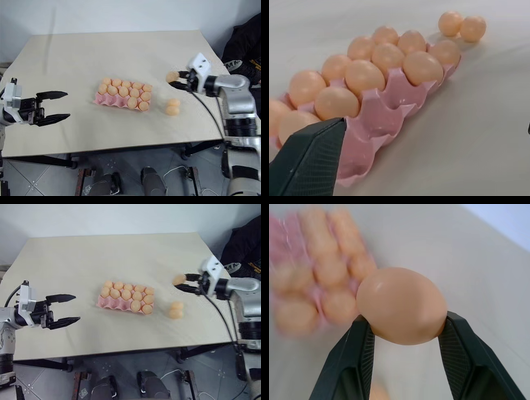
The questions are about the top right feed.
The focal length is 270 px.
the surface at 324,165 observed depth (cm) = 8.0
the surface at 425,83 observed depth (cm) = 24.8
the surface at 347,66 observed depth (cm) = 25.5
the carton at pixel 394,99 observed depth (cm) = 24.4
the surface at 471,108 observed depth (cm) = 26.7
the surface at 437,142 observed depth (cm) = 23.6
